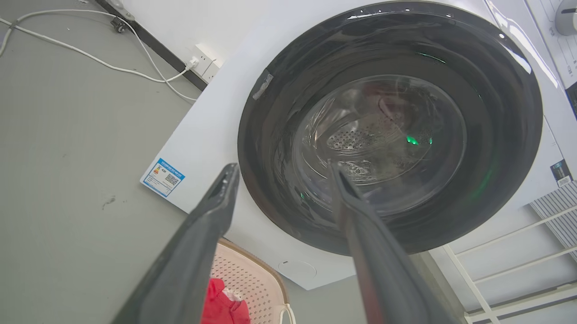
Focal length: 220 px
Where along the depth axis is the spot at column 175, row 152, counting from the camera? about 48.8 centimeters
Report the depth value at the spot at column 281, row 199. about 47.5 centimeters
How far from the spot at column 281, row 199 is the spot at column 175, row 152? about 25.7 centimeters
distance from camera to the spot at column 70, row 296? about 37.8 centimeters
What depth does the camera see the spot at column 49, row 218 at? about 42.3 centimeters
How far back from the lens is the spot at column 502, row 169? about 35.9 centimeters
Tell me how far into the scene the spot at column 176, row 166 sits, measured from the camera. about 51.1 centimeters
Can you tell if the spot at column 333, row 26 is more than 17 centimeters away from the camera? yes
